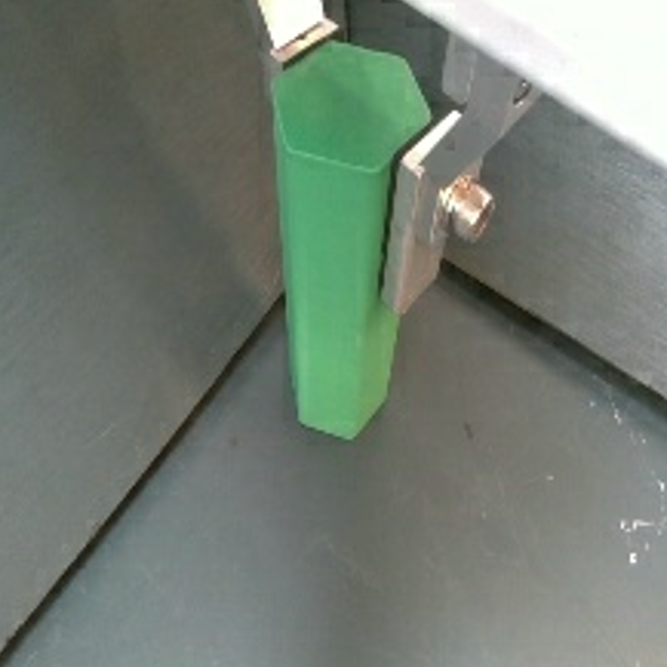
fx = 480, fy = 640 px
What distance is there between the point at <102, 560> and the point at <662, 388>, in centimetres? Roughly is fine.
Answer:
21
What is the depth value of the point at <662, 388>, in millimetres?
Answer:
183
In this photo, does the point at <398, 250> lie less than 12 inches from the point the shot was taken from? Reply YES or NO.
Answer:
YES
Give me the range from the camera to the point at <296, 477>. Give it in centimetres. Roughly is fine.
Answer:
18
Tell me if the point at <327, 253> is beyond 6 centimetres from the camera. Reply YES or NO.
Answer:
YES
